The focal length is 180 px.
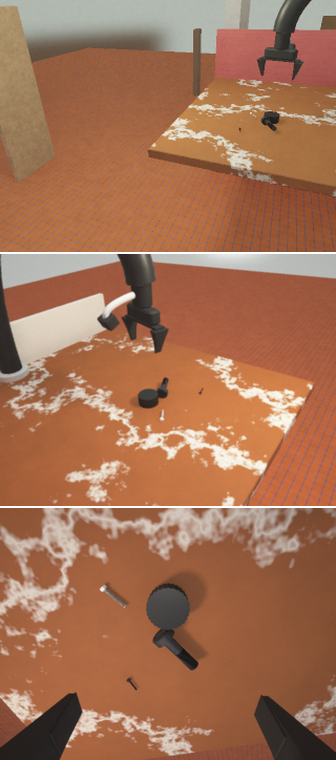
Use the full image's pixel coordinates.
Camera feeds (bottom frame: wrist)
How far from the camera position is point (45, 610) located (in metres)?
0.240

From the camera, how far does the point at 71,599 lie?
0.233m

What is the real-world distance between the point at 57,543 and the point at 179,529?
13.7cm

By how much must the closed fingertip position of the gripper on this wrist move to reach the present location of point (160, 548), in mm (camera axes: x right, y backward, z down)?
(-9, -110, -134)

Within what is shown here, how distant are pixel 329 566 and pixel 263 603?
0.080m

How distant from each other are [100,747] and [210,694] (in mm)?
256

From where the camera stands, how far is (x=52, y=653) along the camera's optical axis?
27.0cm

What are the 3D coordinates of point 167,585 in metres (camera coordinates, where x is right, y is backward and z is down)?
(-0.001, -0.212, -0.057)

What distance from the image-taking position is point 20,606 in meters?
0.237

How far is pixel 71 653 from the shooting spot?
270 millimetres

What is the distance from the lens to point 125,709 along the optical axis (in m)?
0.322

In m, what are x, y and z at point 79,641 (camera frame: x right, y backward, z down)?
(-0.127, -0.260, 0.011)

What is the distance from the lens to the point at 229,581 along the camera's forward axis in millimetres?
221

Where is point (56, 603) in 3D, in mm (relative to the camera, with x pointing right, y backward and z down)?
(-145, -235, -39)

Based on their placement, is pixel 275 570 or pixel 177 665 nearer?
pixel 275 570

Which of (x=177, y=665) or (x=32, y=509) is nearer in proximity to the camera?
(x=32, y=509)

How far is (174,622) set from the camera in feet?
0.713

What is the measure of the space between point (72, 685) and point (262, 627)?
305 millimetres

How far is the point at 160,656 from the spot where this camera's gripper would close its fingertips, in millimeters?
176

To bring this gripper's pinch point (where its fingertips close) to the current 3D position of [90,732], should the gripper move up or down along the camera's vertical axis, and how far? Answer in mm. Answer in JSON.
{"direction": "down", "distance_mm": 154}

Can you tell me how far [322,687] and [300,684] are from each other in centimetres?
3.8

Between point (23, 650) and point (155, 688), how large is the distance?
206mm

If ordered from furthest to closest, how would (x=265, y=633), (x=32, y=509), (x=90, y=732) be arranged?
1. (x=90, y=732)
2. (x=265, y=633)
3. (x=32, y=509)

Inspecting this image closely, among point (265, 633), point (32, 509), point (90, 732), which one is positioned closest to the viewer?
point (32, 509)

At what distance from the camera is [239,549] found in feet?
0.674

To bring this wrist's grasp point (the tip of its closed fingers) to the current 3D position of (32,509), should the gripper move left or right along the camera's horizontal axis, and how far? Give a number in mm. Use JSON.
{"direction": "left", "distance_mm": 142}
